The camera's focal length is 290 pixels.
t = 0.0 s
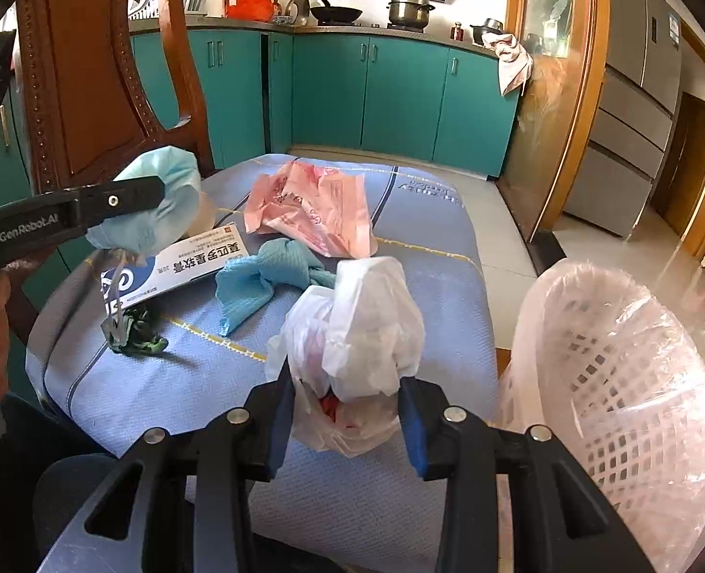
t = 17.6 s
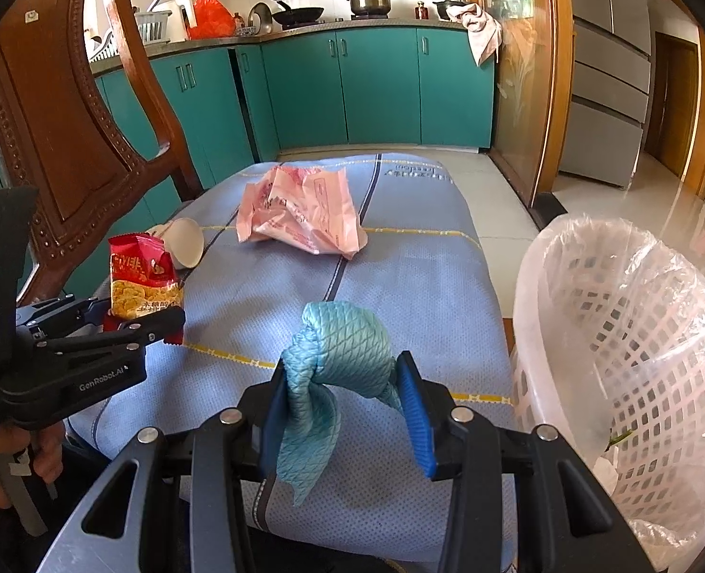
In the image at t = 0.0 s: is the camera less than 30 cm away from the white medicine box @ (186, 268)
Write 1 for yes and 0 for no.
1
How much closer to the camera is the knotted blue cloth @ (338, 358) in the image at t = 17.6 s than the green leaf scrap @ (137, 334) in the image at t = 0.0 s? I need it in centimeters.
7.2 cm
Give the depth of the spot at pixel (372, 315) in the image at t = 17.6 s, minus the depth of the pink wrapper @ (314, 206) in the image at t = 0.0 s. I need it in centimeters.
-12.7 cm
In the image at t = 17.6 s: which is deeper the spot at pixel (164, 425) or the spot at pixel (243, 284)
the spot at pixel (243, 284)
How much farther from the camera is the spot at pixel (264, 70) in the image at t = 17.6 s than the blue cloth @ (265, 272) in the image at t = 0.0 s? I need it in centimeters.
104.8 cm
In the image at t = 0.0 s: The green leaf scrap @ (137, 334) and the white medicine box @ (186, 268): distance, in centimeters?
around 6.7 cm
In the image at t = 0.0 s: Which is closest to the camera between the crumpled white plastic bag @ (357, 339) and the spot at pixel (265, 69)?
the crumpled white plastic bag @ (357, 339)
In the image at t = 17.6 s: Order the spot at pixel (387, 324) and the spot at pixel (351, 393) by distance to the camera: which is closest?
the spot at pixel (351, 393)
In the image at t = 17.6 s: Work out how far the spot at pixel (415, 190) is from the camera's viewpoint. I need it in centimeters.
around 32.7 cm
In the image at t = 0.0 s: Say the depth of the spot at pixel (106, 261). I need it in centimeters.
around 23.7 cm
